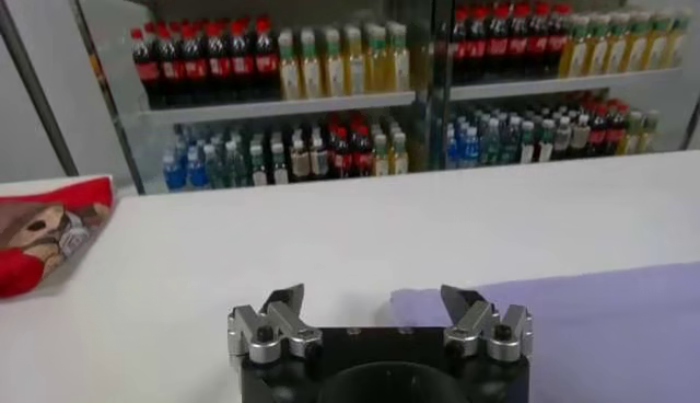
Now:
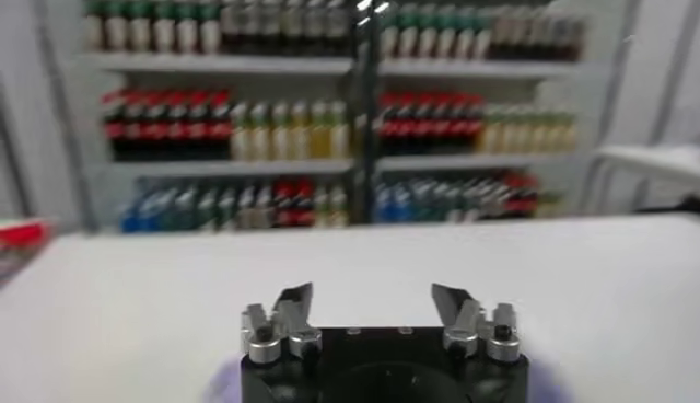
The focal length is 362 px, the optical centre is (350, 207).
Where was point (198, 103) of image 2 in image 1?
[238, 33]
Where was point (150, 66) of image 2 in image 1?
out of view
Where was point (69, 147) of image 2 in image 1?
[104, 92]
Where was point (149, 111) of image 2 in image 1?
[184, 46]
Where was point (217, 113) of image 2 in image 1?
[260, 44]
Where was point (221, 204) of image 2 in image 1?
[271, 150]
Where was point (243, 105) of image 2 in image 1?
[288, 33]
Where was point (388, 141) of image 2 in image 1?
[459, 66]
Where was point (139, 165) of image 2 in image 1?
[180, 110]
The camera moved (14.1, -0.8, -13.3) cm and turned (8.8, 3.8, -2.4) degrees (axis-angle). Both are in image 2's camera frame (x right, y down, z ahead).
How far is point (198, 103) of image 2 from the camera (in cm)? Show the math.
In image 1: (238, 33)
Lens distortion: small
Corrected for the turn = (238, 33) rotated by (-8.8, -3.8, 2.4) degrees = (225, 90)
Parallax in x = 225 - 198 = 27 px
Pixels from centre = 225 - 350 = -125 px
Depth = (focal length · move right - pixels from centre · move ahead) / parallax = (362 · 14.1 - (-125) · (-13.3)) / 27 = (5104.2 - 1662.5) / 27 = 3441.7 / 27 = 127.5 cm
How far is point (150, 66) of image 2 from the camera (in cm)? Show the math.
In image 1: out of view, so can't triangulate
Depth by eye ≈ 117.8 cm
